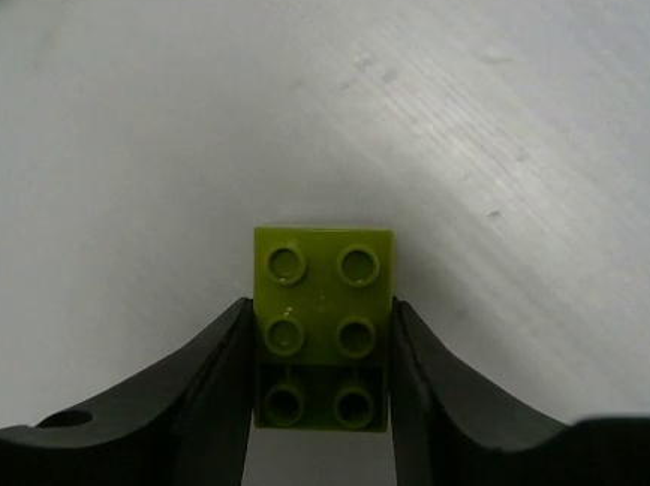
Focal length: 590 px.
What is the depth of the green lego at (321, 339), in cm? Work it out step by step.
Physical span ≈ 4.6 cm
Edge pixels: (320, 428), (324, 229)
Span in the image = √((324 - 320)² + (428 - 229)²) = 199 px
Distance = focal length × physical span / span in the image = 590 × 4.6 / 199 = 13.6 cm
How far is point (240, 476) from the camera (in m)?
0.119
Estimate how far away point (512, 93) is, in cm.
14.9
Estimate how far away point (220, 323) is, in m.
0.125
